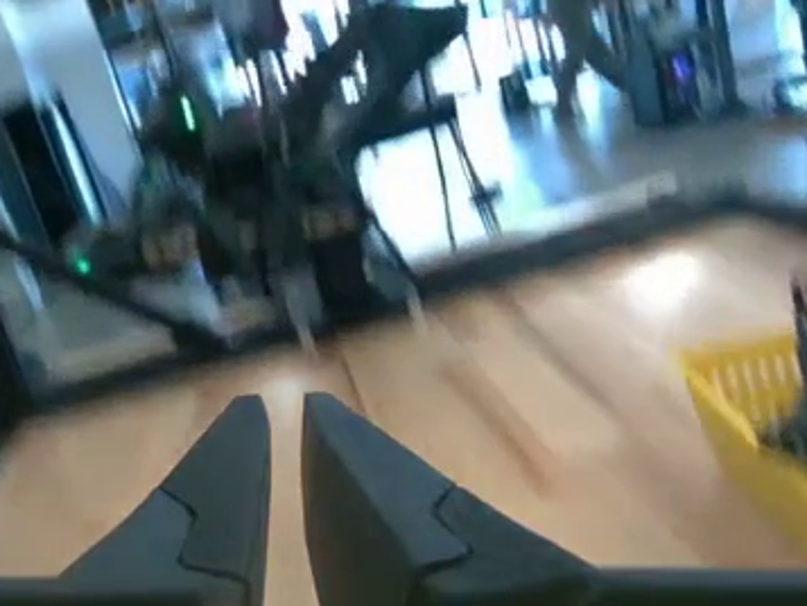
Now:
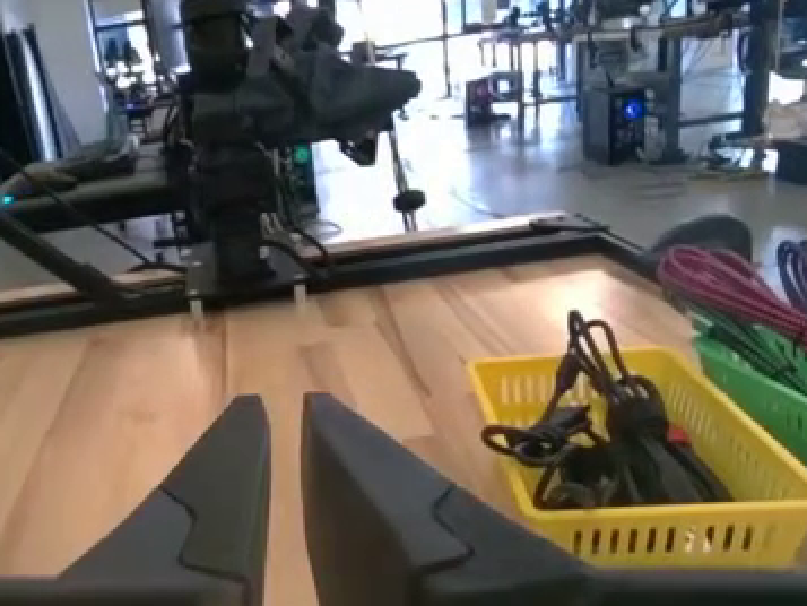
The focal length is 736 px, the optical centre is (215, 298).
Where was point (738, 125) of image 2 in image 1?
[799, 64]
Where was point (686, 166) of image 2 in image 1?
[749, 115]
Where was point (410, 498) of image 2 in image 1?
on the gripper
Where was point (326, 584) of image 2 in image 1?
on the gripper
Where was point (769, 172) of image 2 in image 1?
out of view
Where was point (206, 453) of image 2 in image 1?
on the gripper
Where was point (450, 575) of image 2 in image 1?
on the gripper
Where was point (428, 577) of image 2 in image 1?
on the gripper
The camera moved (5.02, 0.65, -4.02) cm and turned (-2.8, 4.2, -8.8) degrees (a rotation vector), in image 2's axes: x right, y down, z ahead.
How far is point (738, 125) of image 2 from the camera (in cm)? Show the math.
Match in image 1: (799, 64)
Lens distortion: too large to triangulate
Estimated depth ≈ 421.8 cm
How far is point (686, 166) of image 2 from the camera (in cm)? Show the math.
Match in image 1: (749, 115)
Lens distortion: small
With the camera's turn undone = (749, 115) rotated by (2.8, -4.2, 8.8) degrees = (699, 164)
Disparity in x = 699 - 686 = 13 px
Pixels from centre = 699 - 215 = 484 px
Depth = (focal length · move right - pixels from centre · move ahead) / disparity = (736 · 5.02 - 484 · (-4.02)) / 13 = (3694.72 - (-1945.68)) / 13 = 5640.4 / 13 = 433.9 cm
